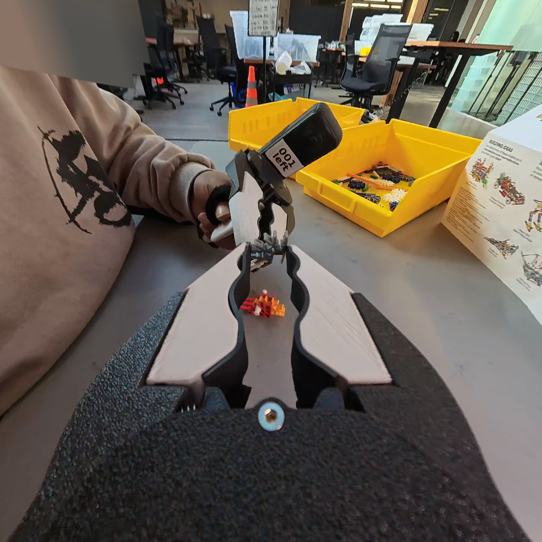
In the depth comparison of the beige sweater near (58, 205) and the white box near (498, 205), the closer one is the beige sweater.
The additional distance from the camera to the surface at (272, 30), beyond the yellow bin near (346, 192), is 1.32 metres.
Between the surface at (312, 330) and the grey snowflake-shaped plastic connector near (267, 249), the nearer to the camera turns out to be the surface at (312, 330).
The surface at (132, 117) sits 0.36 metres from the camera.
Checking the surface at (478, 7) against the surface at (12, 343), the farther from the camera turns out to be the surface at (478, 7).
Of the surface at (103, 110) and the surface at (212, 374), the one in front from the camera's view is the surface at (212, 374).
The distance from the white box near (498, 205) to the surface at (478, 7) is 7.64 metres.
